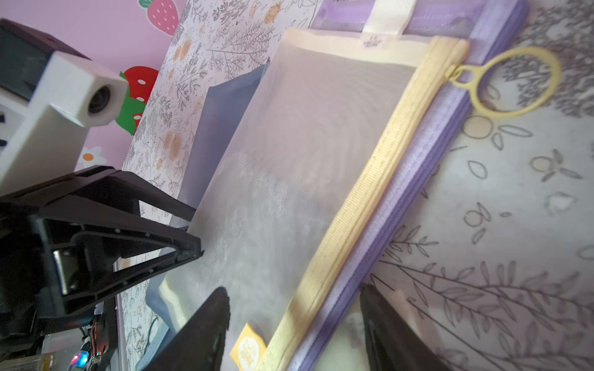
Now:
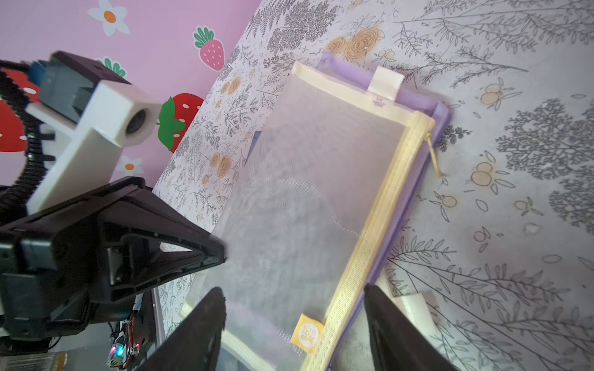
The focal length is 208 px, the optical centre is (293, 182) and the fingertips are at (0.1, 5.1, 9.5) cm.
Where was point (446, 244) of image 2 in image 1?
[423, 232]
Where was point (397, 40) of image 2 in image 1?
out of view
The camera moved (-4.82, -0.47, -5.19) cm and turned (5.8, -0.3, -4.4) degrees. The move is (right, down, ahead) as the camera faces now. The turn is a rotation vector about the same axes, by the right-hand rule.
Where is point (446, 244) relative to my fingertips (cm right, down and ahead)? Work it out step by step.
Match in image 1: (423, 232)
Lens distortion: small
Without the rotation = (423, 232) rotated by (-5.8, 0.3, 4.4) degrees = (424, 265)
Parallax in x = 424 - 446 = -22 px
Pixels from centre = 424 - 293 = 131 px
Depth = (focal length * move right - pixels from centre * move ahead) / parallax = (208 * (-4.82) - 131 * (-5.19)) / (-22) = (-1002.56 - (-679.89)) / (-22) = -322.67 / (-22) = 14.7 cm
Right of the camera ~ 10.8 cm
Down from the camera ~ 4.2 cm
From the fingertips = (right, down, depth) - fingertips = (10.8, 4.2, 14.7) - (0.1, 5.1, 9.5) = (10.7, -0.9, 5.2) cm
Between the fingers? no
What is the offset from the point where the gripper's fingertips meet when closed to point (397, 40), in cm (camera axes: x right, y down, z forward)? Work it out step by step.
Match in image 1: out of view, so can't triangulate
Estimated depth ~ 22.5 cm
Right of the camera ~ 11.3 cm
Down from the camera ~ -14.3 cm
From the fingertips = (right, down, depth) - fingertips = (11.3, -14.3, 22.5) - (0.1, 5.1, 9.5) = (11.2, -19.4, 13.0) cm
Between the fingers? no
